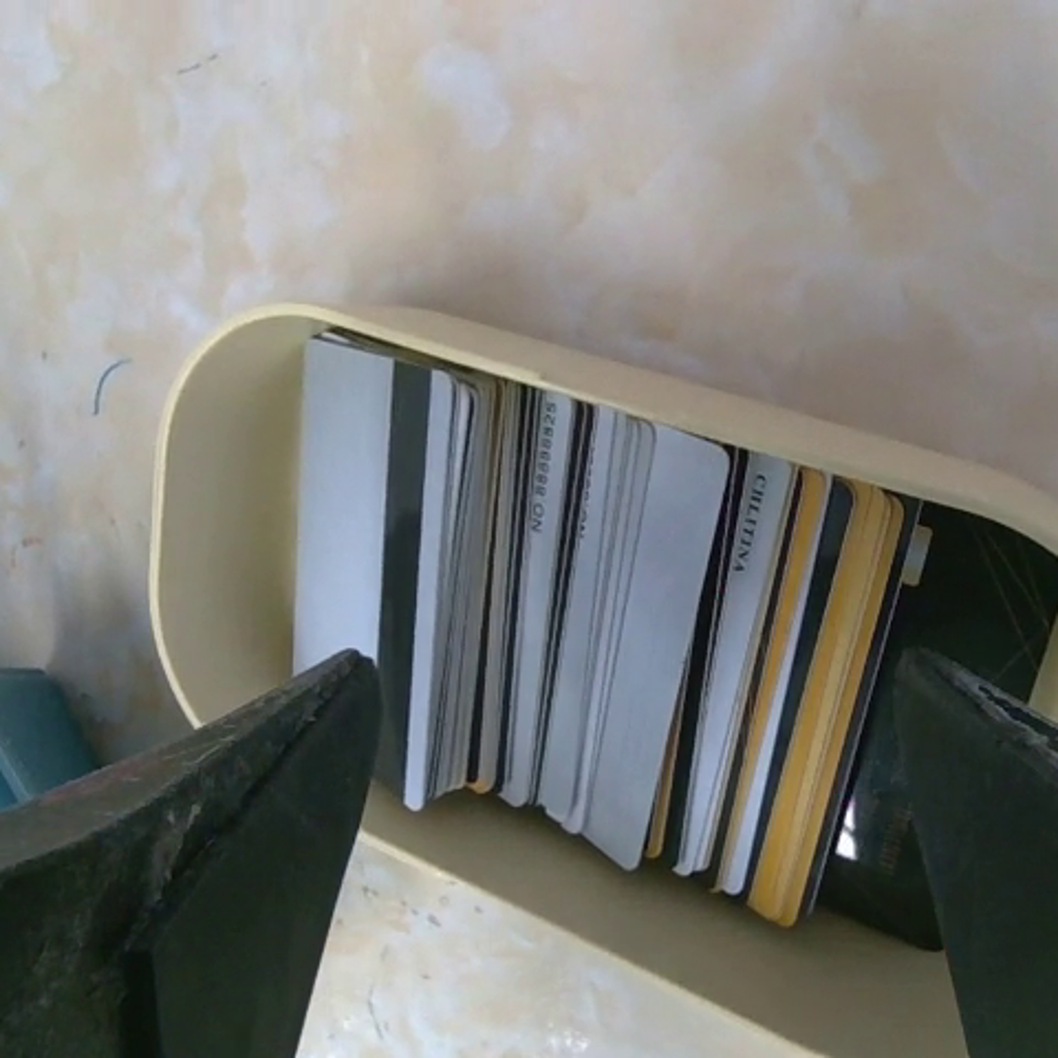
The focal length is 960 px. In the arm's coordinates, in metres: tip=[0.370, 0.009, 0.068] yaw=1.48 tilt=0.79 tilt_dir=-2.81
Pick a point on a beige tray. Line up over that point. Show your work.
Beige tray: pixel (845, 992)
Going straight down, the gripper lands at: (682, 634)
Gap right in the picture ≈ 0.031 m
Gap up in the picture ≈ -0.064 m
Picture right, in the arm's axes = (cos(yaw), sin(yaw)) = (cos(1.48), sin(1.48)) = (0.091, 0.996)
Picture up, in the arm's axes = (-sin(yaw), cos(yaw)) = (-0.996, 0.091)
Move = gap right × picture right + gap up × picture up = 0.031 × (0.091, 0.996) + (-0.064) × (-0.996, 0.091) = (0.067, 0.025) m
Target = tip + move = (0.370, 0.009) + (0.067, 0.025) = (0.437, 0.034) m
Distance to move = √(0.067² + 0.025²) = 0.072 m
Lined up before the move (within 0.02 m)? 0.072 ≥ 0.02, so no
